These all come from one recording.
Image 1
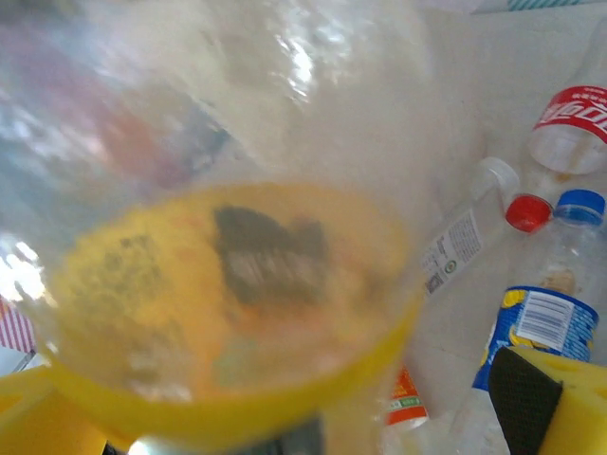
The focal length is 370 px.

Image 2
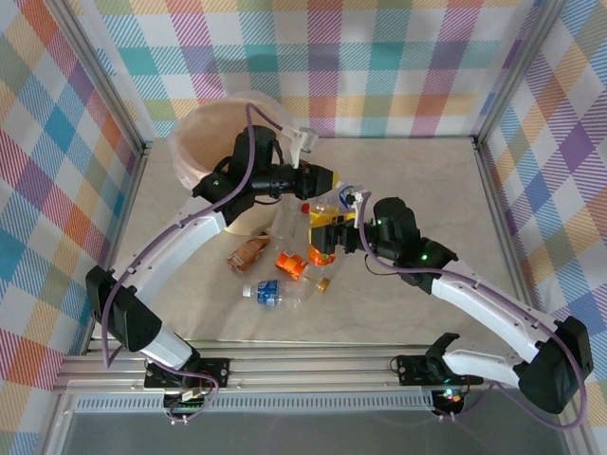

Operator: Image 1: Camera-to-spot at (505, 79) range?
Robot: 0.442 m
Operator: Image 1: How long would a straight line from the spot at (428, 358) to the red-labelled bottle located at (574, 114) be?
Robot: 0.234 m
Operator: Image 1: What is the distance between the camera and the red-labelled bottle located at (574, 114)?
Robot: 0.302 m
